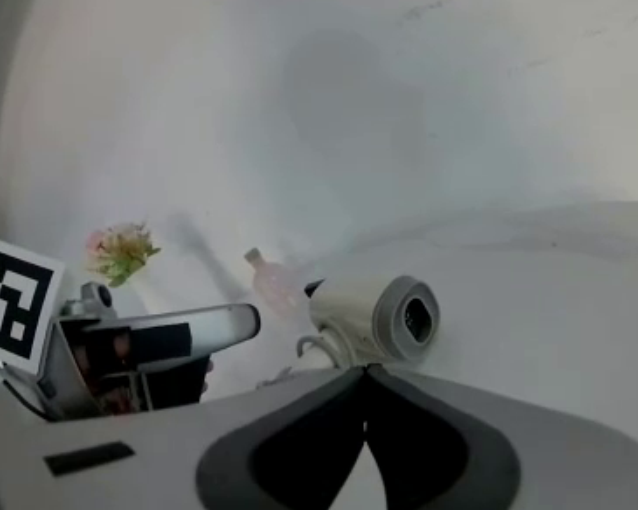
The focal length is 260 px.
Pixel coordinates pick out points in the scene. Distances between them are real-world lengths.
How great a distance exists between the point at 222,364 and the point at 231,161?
38.1 cm

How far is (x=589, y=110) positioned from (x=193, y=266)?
93.8 centimetres

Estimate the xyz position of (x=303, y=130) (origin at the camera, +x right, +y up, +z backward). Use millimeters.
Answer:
(-33, 221, -446)

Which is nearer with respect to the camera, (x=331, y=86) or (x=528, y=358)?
(x=528, y=358)

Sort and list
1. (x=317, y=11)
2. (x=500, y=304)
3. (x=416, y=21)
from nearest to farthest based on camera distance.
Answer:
(x=500, y=304) → (x=416, y=21) → (x=317, y=11)

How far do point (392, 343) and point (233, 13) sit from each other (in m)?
0.578

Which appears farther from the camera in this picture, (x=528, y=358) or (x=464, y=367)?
(x=464, y=367)

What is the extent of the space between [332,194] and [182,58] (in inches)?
16.59

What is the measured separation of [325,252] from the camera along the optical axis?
0.555 meters

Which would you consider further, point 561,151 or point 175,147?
point 175,147

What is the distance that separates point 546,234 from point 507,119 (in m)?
0.228

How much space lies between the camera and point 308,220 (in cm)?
53.2

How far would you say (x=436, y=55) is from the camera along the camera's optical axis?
31.7 centimetres

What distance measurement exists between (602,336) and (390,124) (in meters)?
0.400

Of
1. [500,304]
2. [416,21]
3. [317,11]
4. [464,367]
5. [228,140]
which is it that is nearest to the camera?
[464,367]

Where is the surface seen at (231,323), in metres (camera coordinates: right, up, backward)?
(-0.057, -0.044, -0.169)

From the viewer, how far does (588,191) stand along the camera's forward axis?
0.317 metres

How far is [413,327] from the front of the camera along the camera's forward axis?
21.7 centimetres

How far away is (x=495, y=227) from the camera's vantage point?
29.7cm

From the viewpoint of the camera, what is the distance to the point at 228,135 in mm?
495

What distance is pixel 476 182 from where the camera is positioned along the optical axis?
0.389 m

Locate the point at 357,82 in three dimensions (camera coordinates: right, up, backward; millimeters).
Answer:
(55, 281, -378)

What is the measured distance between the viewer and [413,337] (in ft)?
0.666
